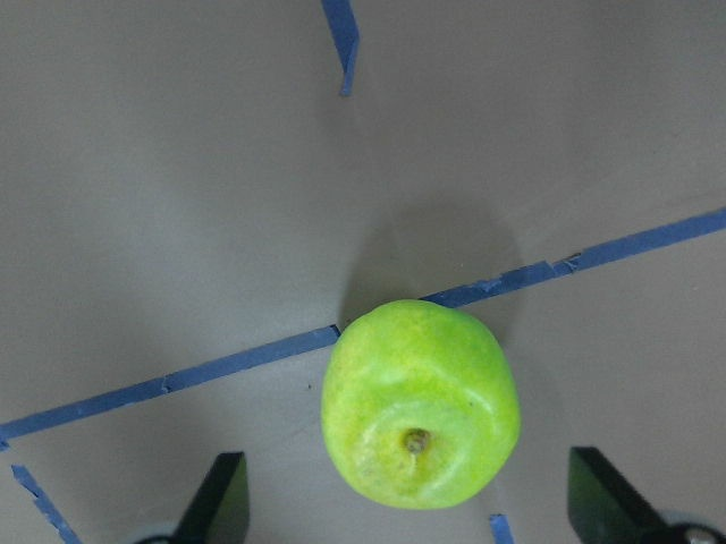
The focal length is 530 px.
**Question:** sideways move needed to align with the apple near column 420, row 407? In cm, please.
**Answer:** right: 0.7 cm

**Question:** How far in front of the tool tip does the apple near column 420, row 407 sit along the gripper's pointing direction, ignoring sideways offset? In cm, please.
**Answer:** approximately 2.5 cm

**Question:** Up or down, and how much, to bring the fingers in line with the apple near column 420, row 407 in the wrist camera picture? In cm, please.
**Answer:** up: 0.8 cm

